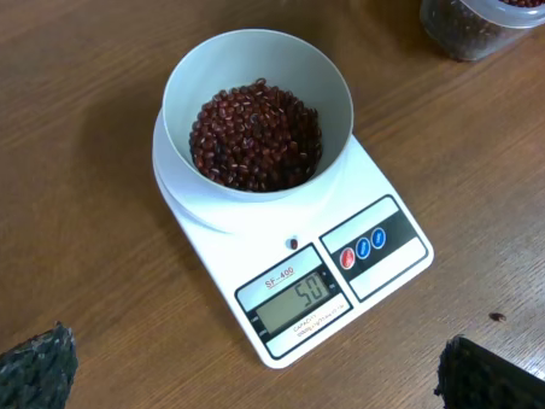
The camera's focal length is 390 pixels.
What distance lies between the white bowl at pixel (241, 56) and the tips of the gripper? 9.2in
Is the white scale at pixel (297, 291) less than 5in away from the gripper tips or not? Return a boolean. False
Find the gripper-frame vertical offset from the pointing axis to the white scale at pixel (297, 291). Down: 3.8in
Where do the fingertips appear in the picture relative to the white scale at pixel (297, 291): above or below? Below
